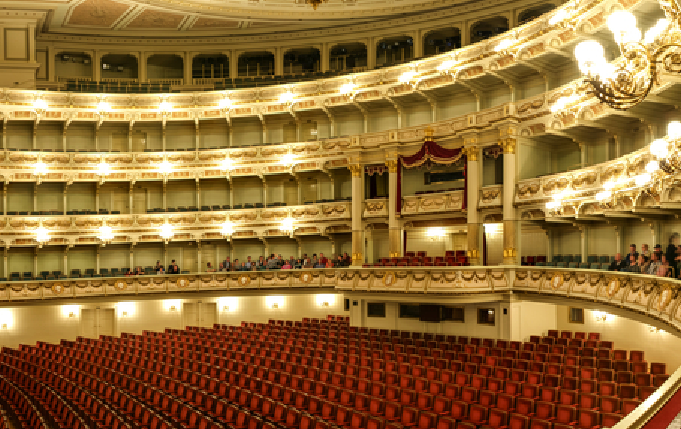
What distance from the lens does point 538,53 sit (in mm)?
15156

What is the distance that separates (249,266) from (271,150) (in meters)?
4.05

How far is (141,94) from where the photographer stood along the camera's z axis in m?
19.8

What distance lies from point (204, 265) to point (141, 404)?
12.0m

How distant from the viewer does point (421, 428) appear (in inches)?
264

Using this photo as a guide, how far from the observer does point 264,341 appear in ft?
41.7

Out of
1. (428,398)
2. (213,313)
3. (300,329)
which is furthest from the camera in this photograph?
(213,313)

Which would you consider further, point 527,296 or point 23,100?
point 23,100

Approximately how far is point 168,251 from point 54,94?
20.3ft

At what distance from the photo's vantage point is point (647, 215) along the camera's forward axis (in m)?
12.4

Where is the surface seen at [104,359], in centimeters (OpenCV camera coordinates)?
(-489, 300, 1204)

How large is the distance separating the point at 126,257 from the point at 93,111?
494cm

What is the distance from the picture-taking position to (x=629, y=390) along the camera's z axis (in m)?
6.91

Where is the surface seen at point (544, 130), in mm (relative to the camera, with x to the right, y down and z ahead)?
(4850, -1990, 14858)

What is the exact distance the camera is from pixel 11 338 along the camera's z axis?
1595cm

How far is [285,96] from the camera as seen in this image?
19817 millimetres

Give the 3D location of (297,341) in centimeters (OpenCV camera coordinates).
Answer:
(-90, 264, 1233)

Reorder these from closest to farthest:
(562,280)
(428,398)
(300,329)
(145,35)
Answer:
(428,398)
(562,280)
(300,329)
(145,35)

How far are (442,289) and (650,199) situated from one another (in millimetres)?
4501

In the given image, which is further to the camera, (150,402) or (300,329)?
(300,329)

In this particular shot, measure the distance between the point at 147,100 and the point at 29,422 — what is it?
13.5 metres

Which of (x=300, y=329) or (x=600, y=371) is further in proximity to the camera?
(x=300, y=329)

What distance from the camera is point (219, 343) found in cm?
1299
